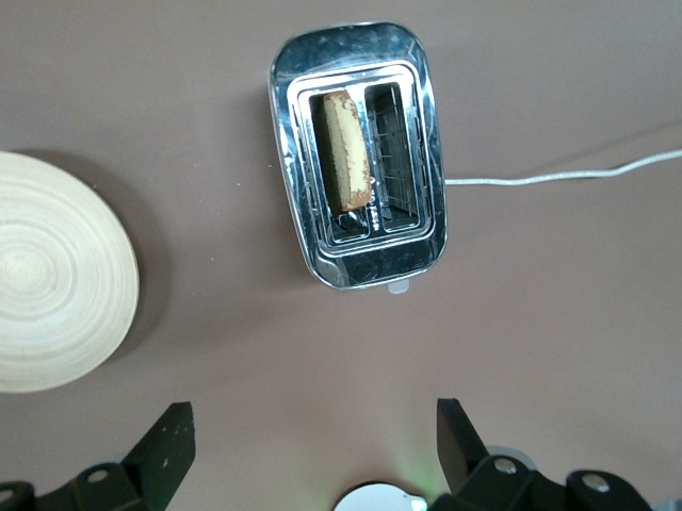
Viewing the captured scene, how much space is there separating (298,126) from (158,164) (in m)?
0.253

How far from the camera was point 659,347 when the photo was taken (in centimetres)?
71.2

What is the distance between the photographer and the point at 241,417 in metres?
0.624

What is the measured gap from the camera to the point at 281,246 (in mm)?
577

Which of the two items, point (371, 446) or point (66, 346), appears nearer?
point (66, 346)

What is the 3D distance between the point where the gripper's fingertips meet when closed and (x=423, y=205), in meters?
0.288

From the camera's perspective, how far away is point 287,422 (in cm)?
63.7

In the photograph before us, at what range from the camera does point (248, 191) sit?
554 millimetres

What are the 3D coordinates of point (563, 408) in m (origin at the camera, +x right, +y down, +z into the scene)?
(0.382, 0.263, 0.711)

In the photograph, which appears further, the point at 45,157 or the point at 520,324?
the point at 520,324

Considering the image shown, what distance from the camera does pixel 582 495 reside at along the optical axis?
0.091m

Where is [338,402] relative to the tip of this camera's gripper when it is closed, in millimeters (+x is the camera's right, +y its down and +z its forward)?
(3, 168, 479)

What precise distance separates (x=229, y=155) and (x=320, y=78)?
21.8 centimetres

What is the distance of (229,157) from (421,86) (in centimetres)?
27.4

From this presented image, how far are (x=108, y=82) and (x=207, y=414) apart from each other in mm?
473

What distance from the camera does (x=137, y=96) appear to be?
20.05 inches

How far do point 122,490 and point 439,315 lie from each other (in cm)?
57.6

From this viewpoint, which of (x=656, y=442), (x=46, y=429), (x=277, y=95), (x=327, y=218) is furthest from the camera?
(x=656, y=442)

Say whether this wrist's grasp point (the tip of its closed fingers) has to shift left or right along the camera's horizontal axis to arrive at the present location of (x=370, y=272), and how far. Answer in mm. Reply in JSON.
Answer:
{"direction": "right", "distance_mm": 38}

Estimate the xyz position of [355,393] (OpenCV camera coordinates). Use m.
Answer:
(0.018, 0.213, 0.643)

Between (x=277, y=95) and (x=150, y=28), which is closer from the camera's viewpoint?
(x=277, y=95)

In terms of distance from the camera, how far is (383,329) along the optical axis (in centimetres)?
62.7

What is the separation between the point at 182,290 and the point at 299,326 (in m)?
0.172

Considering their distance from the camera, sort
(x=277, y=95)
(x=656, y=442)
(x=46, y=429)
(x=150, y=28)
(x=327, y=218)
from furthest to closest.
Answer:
(x=656, y=442)
(x=46, y=429)
(x=150, y=28)
(x=327, y=218)
(x=277, y=95)

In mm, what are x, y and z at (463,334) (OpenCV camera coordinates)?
(188, 123, 650)

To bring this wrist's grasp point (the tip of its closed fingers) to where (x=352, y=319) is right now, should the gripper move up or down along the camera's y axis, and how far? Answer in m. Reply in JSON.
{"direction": "down", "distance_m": 0.034}

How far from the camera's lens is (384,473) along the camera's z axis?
683 mm
